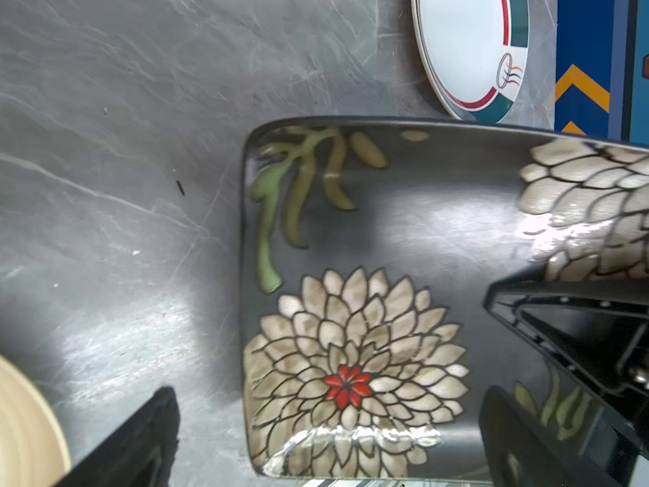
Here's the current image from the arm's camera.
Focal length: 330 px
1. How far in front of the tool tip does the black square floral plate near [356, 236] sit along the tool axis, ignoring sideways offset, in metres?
0.073
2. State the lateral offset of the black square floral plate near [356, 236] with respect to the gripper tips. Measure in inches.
0.5 to the right
